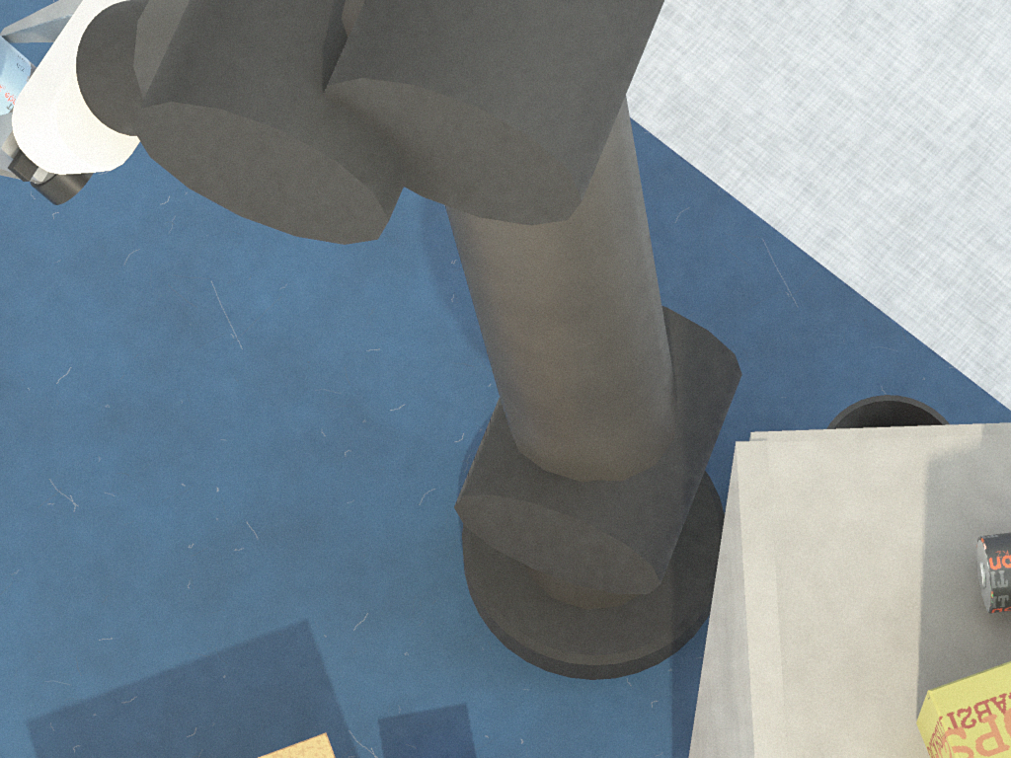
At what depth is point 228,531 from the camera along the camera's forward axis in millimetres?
1930

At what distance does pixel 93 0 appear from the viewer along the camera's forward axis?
5.043 ft

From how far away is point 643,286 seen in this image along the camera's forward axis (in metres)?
1.55

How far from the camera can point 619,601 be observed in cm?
187.0

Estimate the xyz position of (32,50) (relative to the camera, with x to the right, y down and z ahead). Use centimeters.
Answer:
(-25.7, -17.8, 202.6)

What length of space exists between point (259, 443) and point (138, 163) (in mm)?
174

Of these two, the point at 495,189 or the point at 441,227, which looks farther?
the point at 441,227

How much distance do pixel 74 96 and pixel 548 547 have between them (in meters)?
0.36

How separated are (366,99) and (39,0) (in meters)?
0.74

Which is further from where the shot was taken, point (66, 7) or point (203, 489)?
point (203, 489)

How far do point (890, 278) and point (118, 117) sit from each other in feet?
4.70

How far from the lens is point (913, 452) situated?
127.3 cm

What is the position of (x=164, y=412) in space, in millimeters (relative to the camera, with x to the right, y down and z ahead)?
(-179, 17, 1954)

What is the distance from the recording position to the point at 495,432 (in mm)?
1729

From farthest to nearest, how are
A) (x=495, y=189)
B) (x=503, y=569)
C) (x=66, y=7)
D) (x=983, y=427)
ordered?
(x=503, y=569), (x=66, y=7), (x=495, y=189), (x=983, y=427)

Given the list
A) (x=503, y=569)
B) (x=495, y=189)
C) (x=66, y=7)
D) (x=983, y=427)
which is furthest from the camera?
(x=503, y=569)

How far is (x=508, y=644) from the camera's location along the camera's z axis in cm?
189.5

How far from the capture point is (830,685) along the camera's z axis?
1245mm

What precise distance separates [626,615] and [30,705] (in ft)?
1.01

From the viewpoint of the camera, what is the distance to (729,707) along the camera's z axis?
1366mm

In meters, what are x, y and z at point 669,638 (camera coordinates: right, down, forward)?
(0.083, 0.130, 1.875)

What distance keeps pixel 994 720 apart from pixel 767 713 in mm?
83

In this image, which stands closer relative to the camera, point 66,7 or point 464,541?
point 66,7
